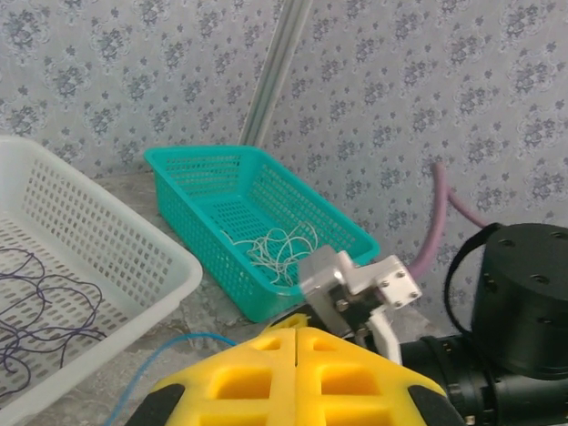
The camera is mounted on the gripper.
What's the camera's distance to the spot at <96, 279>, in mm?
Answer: Approx. 454 millimeters.
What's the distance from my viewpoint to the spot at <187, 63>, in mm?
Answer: Approx. 675 millimeters.
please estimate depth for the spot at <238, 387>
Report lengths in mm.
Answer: Approx. 72 millimeters.
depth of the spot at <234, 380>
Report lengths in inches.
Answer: Approx. 2.8 inches.
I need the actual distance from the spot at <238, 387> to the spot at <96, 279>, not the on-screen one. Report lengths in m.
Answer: Approx. 0.448 meters.
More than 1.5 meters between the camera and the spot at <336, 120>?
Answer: No.
